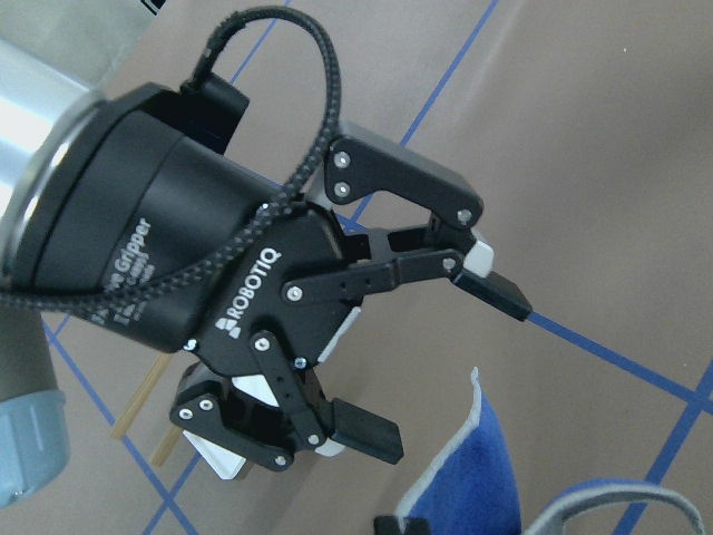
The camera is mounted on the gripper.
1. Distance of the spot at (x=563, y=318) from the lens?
48.1 cm
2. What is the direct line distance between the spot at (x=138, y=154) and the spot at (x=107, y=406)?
67.4 cm
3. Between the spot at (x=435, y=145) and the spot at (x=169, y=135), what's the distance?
48.2 cm
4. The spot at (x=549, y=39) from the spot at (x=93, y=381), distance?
78.9 cm
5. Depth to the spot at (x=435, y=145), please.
63.3 cm
